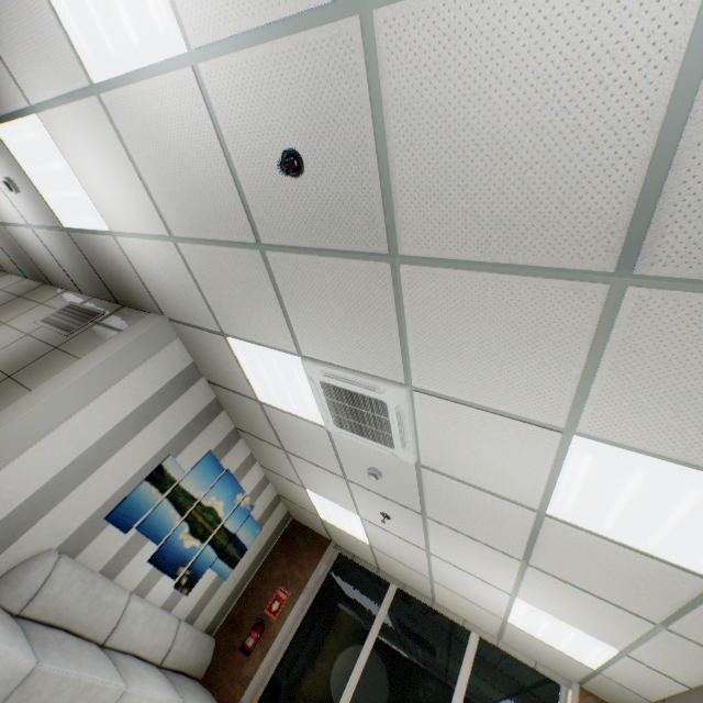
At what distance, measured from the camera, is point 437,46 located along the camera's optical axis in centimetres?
123

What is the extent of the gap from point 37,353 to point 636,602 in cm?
620

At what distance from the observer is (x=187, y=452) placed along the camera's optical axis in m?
4.65

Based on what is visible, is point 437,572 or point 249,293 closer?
point 249,293

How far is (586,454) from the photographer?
2.07m

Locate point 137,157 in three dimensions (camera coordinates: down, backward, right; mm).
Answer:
(-1357, -2461, -1496)

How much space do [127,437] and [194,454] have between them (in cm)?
101

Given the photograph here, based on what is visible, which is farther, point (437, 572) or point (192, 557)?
point (192, 557)

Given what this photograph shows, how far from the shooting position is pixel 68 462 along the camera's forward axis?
11.4ft

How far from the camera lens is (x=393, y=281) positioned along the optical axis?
2.01 m

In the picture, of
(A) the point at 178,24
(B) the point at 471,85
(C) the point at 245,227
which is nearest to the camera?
(B) the point at 471,85

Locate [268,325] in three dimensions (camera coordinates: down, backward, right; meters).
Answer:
(-0.22, -2.97, -0.70)

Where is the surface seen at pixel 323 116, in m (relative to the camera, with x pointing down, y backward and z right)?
(-1.07, -1.60, -0.13)

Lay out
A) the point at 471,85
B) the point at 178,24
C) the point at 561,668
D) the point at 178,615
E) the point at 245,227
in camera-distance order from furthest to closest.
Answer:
the point at 178,615 > the point at 561,668 > the point at 245,227 > the point at 178,24 > the point at 471,85

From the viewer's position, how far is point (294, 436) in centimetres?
427

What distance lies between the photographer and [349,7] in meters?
1.30

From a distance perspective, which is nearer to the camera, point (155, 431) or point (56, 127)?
point (56, 127)

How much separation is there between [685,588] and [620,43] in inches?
125

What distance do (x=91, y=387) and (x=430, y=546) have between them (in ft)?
13.6

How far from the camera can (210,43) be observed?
1.66 meters

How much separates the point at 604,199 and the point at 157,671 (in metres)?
6.42

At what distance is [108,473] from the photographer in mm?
3834

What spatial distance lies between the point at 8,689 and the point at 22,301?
4804 millimetres
